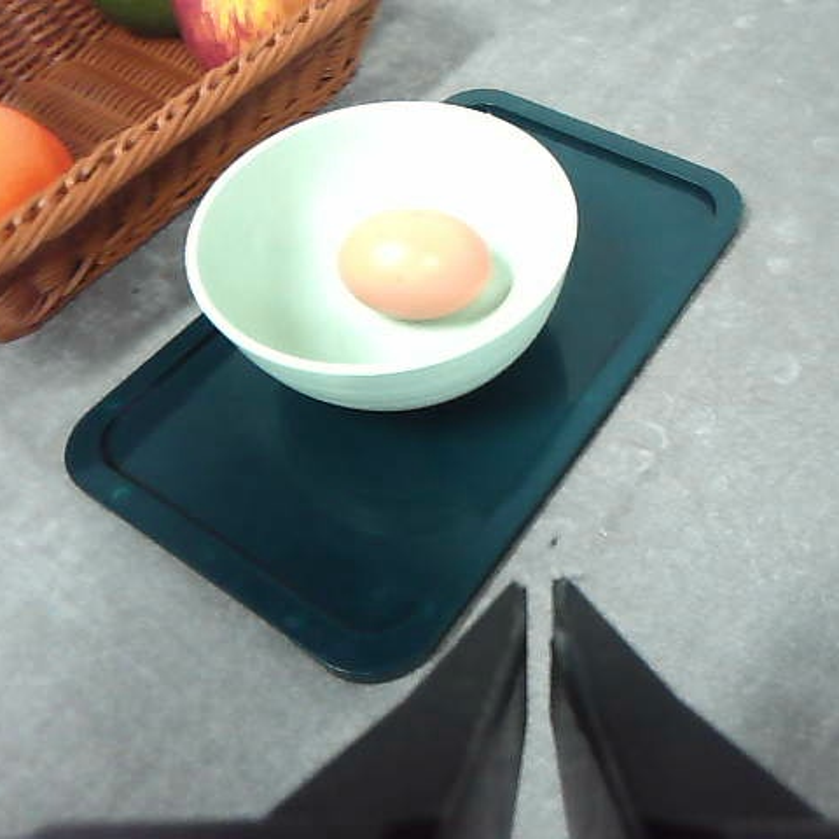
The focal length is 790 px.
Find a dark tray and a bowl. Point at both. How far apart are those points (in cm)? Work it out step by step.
Dark tray: at (357, 525), depth ≈ 27.5 cm
Bowl: at (271, 222), depth ≈ 29.4 cm
Offset in the image plane ≈ 11.5 cm
Depth offset = 29.4 − 27.5 = 1.9 cm
Total distance = √(offset in the image plane² + depth offset²) = √(11.5² + 1.9²) = 11.7 cm
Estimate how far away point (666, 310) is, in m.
0.32
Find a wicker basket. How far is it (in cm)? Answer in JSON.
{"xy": [151, 126], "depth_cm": 30.2}
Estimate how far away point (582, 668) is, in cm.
9.5
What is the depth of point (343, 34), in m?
0.38
